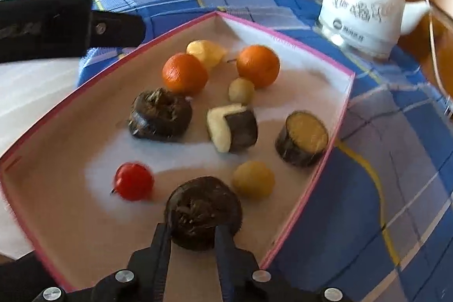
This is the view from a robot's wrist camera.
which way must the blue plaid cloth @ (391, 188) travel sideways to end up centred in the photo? left
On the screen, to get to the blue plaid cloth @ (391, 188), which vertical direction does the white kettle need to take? down
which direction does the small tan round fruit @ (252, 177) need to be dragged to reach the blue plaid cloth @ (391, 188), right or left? right
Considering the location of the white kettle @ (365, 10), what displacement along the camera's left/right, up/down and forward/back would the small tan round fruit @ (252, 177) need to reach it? 0.217 m right, 0.234 m up and 0.083 m forward
